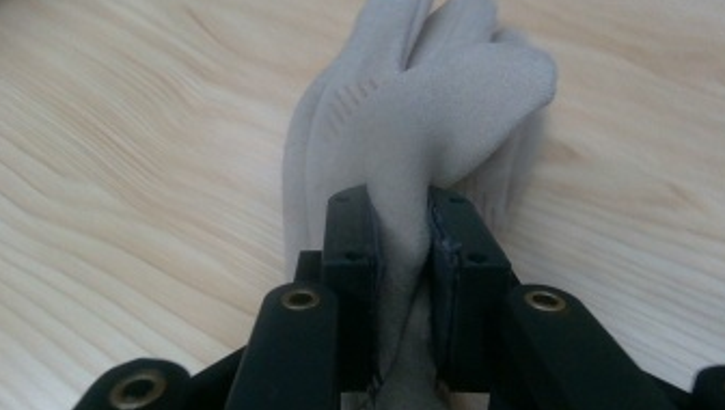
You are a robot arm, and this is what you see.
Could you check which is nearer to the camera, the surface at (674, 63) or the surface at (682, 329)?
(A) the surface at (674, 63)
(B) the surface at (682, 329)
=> (B) the surface at (682, 329)
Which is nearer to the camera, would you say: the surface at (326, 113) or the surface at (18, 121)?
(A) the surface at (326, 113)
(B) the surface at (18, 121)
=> (A) the surface at (326, 113)
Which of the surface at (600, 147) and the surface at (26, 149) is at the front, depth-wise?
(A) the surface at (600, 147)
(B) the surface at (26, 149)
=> (A) the surface at (600, 147)
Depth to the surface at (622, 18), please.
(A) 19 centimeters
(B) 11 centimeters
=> (A) 19 centimeters
